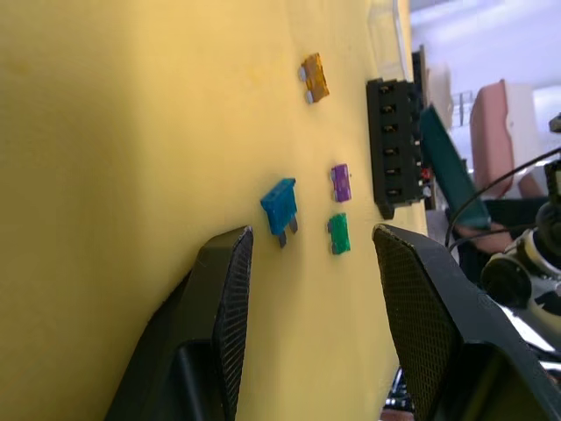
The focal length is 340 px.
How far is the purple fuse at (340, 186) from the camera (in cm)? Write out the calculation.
Real size ≈ 1.9 cm
Edges: (337, 164), (343, 201)
Size in the image = √((343 − 337)² + (201 − 164)²) = 37 px
Depth = focal length × real size ÷ size in the image = 340 × 1.9 ÷ 37 = 17.5 cm
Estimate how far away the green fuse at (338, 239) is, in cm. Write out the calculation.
Real size ≈ 1.9 cm
Edges: (335, 215), (340, 254)
Size in the image = √((340 − 335)² + (254 − 215)²) = 39 px
Depth = focal length × real size ÷ size in the image = 340 × 1.9 ÷ 39 = 16.6 cm
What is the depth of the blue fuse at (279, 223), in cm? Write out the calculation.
Real size ≈ 2.2 cm
Edges: (277, 183), (281, 247)
Size in the image = √((281 − 277)² + (247 − 183)²) = 64 px
Depth = focal length × real size ÷ size in the image = 340 × 2.2 ÷ 64 = 11.7 cm
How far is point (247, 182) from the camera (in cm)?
10.5
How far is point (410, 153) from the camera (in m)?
0.247
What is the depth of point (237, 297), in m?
0.071
